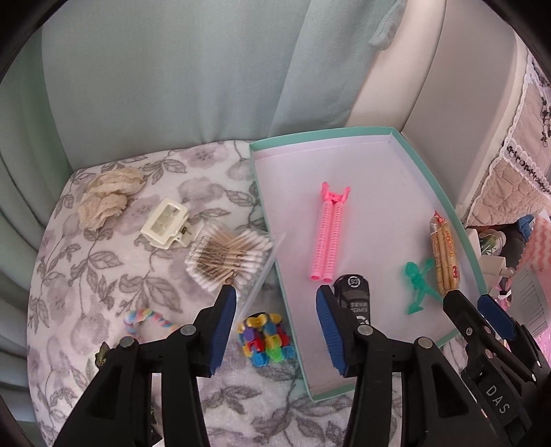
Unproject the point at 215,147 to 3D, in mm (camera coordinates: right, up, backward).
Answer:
(-91, 138, -300)

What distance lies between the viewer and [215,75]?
0.21 meters

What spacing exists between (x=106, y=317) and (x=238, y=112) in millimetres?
316

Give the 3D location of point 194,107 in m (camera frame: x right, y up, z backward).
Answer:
(-0.113, 0.184, -0.245)

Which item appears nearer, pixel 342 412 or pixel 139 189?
pixel 342 412

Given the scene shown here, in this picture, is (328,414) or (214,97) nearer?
(328,414)

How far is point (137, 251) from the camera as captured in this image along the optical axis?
208mm

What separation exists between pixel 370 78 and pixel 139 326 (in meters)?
0.46

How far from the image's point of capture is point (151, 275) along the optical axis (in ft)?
0.64

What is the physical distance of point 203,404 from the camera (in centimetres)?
13.5

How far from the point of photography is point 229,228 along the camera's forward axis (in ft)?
0.77

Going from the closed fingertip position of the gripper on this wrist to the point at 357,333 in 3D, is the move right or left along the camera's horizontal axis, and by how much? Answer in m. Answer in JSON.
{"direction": "right", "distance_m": 0.034}

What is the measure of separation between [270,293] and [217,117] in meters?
0.25

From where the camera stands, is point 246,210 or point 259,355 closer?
point 259,355

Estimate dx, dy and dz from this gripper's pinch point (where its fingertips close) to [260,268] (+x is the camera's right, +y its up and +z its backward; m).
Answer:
(-0.011, 0.008, -0.043)

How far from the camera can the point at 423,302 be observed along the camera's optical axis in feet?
0.58

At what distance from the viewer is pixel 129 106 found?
20.7 centimetres

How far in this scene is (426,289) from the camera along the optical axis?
0.17 m

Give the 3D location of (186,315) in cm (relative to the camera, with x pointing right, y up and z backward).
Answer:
(-8.3, -7.5, -17.9)

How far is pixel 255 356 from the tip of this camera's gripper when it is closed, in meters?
0.06

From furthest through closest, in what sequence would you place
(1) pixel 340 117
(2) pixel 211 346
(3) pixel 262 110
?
(1) pixel 340 117
(3) pixel 262 110
(2) pixel 211 346

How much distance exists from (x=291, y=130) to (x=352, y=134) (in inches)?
3.82

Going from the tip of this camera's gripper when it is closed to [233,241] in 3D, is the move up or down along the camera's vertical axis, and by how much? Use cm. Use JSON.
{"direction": "up", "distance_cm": 3.0}

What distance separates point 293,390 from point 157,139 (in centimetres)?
37.8

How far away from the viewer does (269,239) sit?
184 millimetres

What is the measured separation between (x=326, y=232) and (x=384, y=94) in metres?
0.29

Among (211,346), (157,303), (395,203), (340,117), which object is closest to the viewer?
(211,346)
